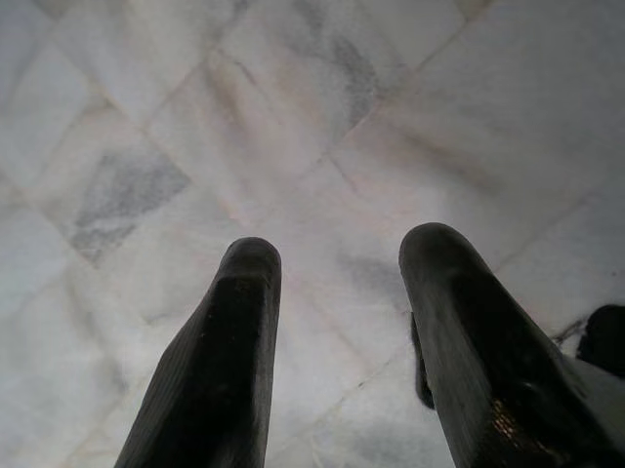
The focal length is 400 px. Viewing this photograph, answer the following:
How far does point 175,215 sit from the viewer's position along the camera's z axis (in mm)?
711

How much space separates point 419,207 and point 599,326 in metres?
0.319

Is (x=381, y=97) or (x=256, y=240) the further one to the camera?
(x=381, y=97)

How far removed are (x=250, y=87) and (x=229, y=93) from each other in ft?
0.122

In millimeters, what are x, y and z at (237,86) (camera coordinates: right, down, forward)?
(-134, -252, 692)

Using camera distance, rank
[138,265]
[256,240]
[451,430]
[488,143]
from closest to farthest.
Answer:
[451,430]
[256,240]
[488,143]
[138,265]

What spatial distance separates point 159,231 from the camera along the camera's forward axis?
71.7 cm

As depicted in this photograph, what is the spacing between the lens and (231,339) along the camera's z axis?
0.062 meters

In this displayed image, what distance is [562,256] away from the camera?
0.614 metres

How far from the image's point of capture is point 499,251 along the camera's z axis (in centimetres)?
62.8

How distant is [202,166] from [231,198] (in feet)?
0.255

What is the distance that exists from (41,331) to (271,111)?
0.600 m

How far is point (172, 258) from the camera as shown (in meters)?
0.713

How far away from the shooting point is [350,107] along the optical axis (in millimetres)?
664

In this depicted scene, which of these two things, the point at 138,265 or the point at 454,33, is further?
the point at 138,265

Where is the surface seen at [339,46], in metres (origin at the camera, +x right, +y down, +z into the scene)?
(0.038, -0.309, 0.668)

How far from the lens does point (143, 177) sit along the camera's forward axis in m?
0.722

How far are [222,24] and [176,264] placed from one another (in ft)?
1.392

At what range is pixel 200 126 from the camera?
2.303ft

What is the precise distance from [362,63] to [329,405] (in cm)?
56.5

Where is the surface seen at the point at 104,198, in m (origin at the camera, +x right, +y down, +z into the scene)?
(-0.386, -0.064, 0.737)

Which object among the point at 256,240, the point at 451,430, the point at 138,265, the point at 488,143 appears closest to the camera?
the point at 451,430
